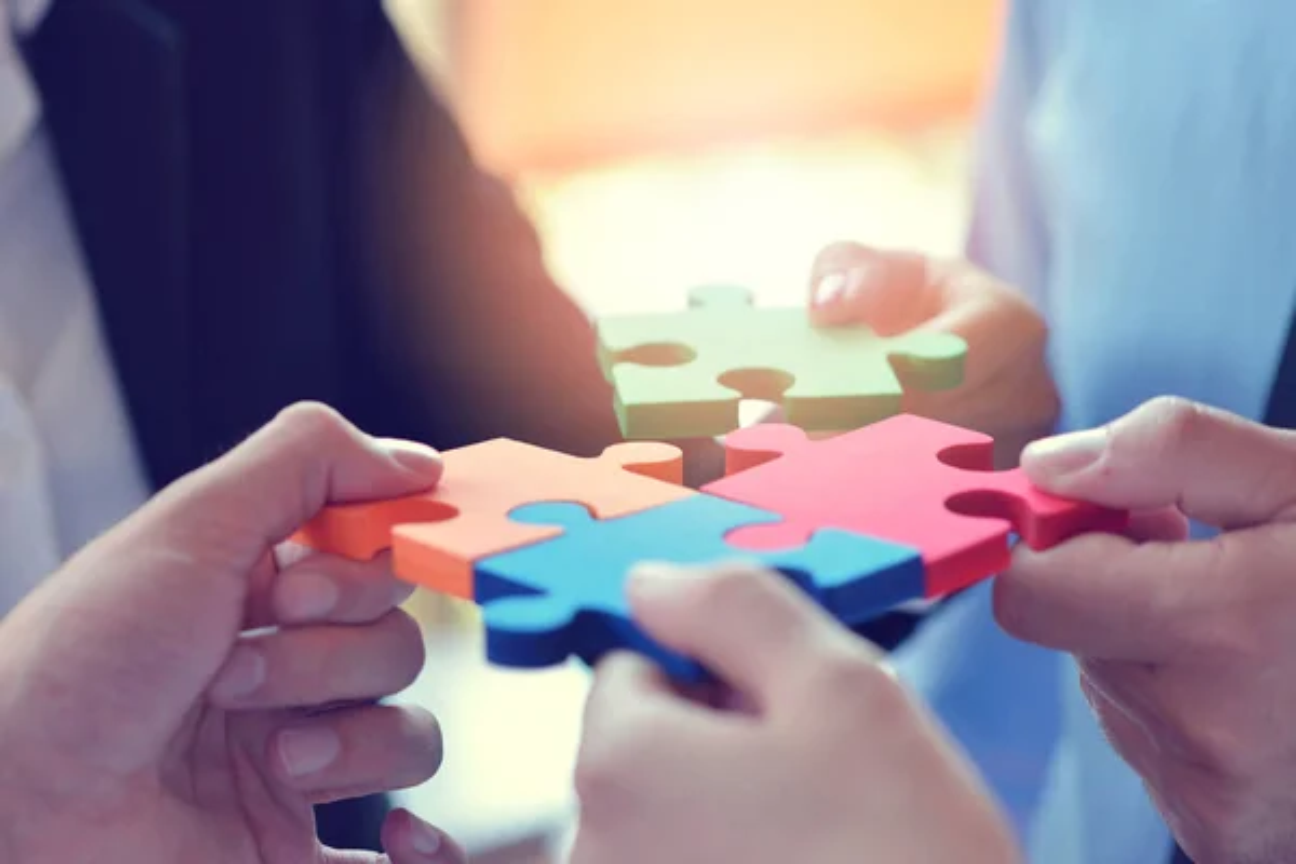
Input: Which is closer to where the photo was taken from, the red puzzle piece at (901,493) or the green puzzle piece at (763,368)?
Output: The red puzzle piece.
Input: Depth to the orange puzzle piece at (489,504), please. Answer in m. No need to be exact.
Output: 0.42 metres.
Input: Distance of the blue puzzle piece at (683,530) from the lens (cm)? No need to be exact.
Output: 41 centimetres.
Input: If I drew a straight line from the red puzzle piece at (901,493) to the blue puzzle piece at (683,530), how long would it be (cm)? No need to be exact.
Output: 5 centimetres.
